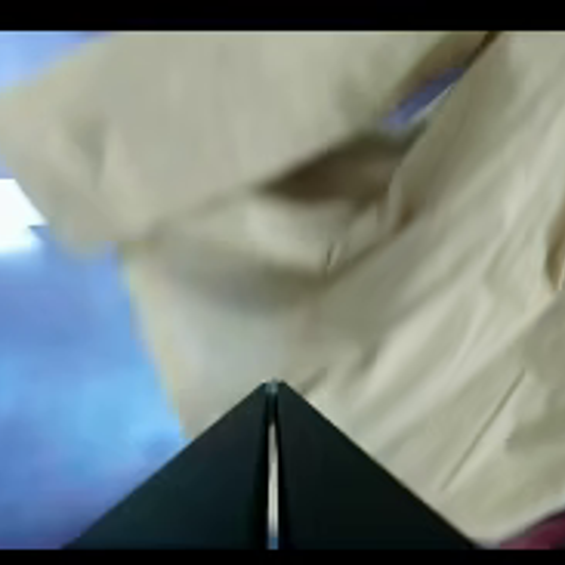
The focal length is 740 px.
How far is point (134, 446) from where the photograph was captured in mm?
462

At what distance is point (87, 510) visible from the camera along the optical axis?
0.44 m

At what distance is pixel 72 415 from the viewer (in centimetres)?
45.3

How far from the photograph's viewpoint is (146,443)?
464mm

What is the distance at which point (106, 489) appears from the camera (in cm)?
45.2

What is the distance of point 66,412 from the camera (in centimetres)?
45.2

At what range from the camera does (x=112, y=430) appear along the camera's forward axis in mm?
459
